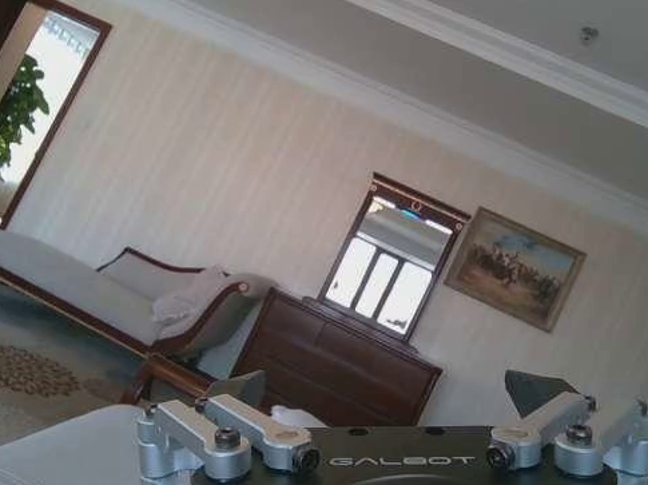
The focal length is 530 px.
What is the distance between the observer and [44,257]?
137.71 inches

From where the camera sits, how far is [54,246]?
3997mm

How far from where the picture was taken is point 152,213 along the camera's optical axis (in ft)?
12.94

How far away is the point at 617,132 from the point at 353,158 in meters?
1.72

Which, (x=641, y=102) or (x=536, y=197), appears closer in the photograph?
(x=641, y=102)

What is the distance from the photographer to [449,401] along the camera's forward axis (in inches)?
138.60

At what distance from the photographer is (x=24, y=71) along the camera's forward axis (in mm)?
4573

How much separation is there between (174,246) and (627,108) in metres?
3.01

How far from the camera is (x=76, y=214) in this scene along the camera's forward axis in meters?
4.01

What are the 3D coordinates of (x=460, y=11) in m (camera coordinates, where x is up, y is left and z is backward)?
(1.181, -0.698, -2.688)

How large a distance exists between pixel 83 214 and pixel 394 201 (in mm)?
2290

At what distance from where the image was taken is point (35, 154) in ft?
13.39

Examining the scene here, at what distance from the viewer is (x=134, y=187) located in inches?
156.91

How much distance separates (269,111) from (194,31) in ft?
2.79

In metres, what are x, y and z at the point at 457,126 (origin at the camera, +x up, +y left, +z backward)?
(0.823, -0.949, -3.717)

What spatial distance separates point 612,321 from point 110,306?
127.26 inches

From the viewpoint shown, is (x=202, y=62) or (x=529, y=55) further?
(x=202, y=62)

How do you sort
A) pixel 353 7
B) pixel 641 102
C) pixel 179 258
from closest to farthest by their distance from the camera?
1. pixel 641 102
2. pixel 353 7
3. pixel 179 258

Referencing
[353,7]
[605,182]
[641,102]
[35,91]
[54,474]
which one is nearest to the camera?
[54,474]

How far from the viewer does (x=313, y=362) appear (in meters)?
3.19

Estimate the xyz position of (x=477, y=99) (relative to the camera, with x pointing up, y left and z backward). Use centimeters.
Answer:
(88.8, -95.7, -325.4)

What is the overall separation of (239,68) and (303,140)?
29.20 inches

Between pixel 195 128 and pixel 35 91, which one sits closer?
pixel 195 128
